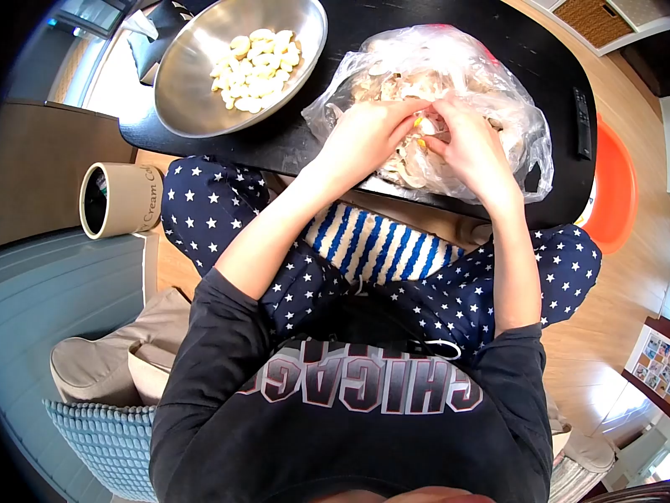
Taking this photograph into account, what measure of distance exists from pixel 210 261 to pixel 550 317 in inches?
19.58

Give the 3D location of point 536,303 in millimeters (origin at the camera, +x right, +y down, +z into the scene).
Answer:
(242, 62, 237)

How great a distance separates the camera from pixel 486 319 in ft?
1.13

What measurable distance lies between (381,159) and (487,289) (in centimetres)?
25.3

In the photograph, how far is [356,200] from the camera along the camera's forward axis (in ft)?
2.44

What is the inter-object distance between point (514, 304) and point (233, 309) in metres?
0.33

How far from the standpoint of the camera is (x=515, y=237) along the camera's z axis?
8.19 inches

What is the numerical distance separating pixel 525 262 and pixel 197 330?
35.8 cm

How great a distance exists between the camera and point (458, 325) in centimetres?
36.7

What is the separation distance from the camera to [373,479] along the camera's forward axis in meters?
0.14

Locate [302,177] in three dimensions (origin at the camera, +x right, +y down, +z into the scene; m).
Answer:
(-0.034, -0.075, 0.254)

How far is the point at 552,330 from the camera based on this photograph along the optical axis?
723 millimetres

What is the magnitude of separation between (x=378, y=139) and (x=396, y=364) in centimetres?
22.1

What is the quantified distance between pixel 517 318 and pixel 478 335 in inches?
4.32

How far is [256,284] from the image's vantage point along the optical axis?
11.28 inches

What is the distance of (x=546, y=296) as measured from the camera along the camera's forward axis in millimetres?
274

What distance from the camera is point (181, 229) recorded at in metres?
0.29

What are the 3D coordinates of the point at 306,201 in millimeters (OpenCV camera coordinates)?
(-28, -48, 245)
